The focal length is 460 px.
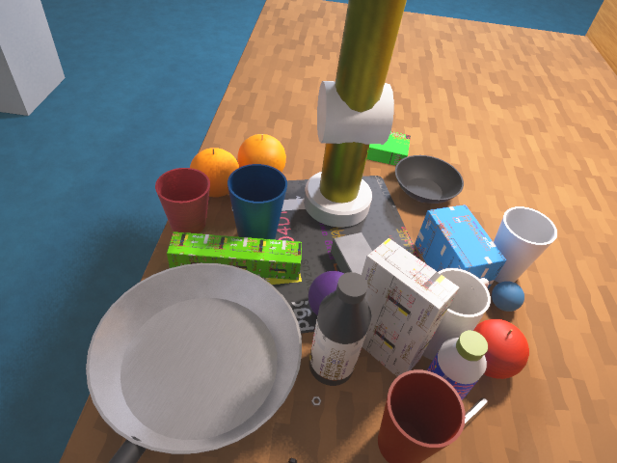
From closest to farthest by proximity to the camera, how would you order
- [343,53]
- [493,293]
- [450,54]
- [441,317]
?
[441,317], [343,53], [493,293], [450,54]

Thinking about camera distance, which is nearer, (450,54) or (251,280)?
(251,280)

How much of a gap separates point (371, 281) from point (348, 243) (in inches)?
6.69

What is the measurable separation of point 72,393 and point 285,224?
782mm

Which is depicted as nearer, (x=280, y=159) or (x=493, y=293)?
(x=493, y=293)

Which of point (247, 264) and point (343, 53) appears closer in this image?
point (343, 53)

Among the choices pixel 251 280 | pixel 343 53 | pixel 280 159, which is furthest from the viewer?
pixel 280 159

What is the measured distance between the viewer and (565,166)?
3.013ft

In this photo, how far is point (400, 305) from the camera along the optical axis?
0.494m

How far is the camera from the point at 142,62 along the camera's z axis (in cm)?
225.7

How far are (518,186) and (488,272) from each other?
0.994ft

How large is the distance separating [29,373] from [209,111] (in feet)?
4.166

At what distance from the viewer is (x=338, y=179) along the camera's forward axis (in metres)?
0.696

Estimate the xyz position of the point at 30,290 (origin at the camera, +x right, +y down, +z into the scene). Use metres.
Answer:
(-0.797, 0.170, 1.310)

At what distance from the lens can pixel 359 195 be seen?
746mm

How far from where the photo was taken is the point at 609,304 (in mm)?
684

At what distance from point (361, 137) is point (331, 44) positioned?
2.208ft

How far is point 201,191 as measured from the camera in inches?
27.46

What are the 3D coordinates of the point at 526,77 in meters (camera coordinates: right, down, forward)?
(0.560, -0.395, 1.174)

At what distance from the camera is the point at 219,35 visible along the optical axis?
253.9cm

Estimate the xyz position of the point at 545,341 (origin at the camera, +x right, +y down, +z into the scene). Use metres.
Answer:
(0.325, 0.151, 0.627)

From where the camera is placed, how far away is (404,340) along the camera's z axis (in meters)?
0.521

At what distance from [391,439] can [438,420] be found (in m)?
0.064
